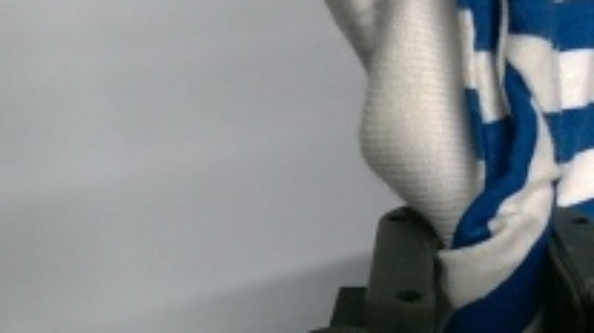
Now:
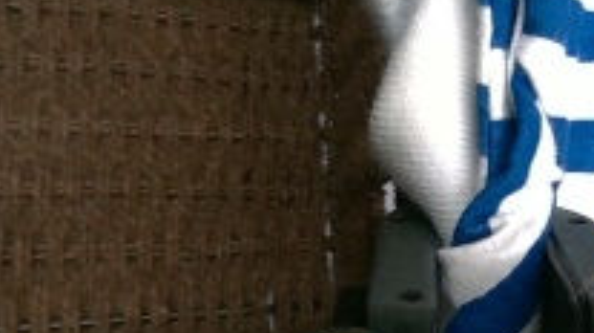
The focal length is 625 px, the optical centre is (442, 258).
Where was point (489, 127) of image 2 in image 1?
moved
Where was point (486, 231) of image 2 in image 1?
moved
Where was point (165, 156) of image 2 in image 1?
out of view
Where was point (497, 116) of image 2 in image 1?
moved
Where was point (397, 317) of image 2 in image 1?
on the gripper
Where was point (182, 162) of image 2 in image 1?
out of view
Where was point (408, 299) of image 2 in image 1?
on the gripper
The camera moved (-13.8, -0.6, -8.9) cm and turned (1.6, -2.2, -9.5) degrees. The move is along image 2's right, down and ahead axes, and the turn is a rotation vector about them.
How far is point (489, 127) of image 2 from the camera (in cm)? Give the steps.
In image 1: it moved, so can't triangulate
Depth by eye ≈ 8.8 cm
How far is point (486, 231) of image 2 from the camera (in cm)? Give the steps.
In image 1: it moved, so can't triangulate
Depth by eye ≈ 8.6 cm
